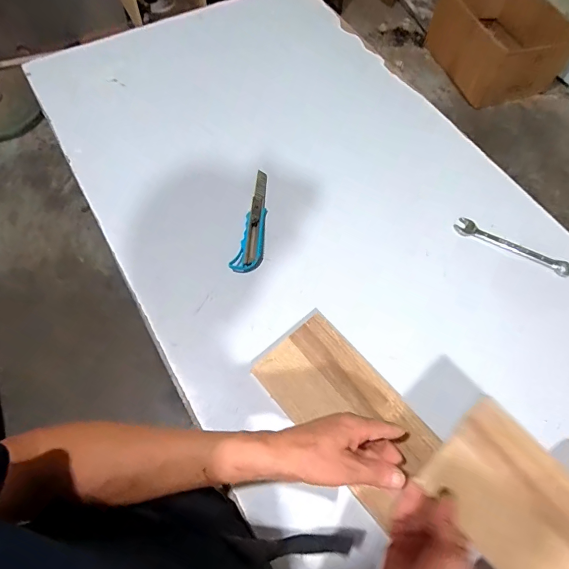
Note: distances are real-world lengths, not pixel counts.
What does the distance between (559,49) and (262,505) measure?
8.427ft

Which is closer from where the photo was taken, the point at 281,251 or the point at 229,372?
the point at 229,372

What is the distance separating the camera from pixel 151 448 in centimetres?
36.4

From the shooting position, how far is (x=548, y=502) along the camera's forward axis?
408 mm

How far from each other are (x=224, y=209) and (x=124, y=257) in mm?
182

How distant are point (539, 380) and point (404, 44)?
242.5 centimetres

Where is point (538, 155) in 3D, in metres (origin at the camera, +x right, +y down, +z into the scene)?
(1.321, -0.673, 2.053)

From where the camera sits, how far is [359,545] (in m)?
0.486

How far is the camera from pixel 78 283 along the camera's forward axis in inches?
69.44

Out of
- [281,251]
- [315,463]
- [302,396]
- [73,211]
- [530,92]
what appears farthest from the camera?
[530,92]

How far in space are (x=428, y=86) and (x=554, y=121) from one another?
2.243 feet

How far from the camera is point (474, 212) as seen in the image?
0.706 metres

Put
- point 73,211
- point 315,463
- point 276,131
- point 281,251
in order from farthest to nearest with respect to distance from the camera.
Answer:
point 73,211 → point 276,131 → point 281,251 → point 315,463

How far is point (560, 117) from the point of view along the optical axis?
210.4cm

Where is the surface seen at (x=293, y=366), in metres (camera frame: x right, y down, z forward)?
(0.012, 0.115, 0.554)

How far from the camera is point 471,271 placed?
687 mm

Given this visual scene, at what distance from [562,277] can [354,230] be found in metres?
0.355

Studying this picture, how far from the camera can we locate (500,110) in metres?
2.071

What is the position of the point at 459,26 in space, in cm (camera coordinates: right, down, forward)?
(92.2, -136.5, 208.0)

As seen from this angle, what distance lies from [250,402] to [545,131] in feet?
7.561

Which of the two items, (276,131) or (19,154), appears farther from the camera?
(19,154)

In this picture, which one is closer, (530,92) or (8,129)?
(8,129)

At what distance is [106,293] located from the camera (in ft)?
5.757
